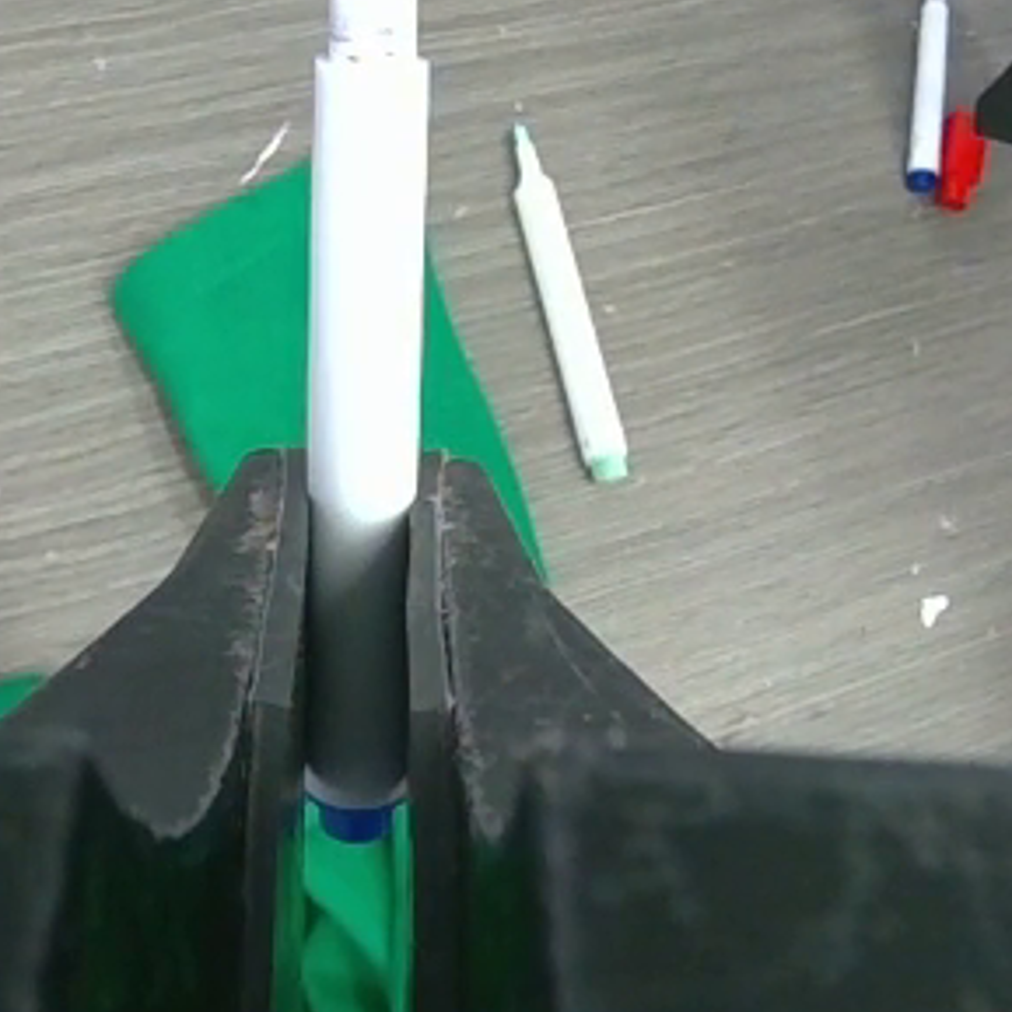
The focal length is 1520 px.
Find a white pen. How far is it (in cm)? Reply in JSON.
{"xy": [537, 204], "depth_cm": 45.6}
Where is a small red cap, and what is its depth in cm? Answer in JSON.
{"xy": [961, 124], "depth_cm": 49.8}
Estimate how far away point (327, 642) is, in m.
0.124
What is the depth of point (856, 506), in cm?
45.4
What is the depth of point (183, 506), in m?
0.410
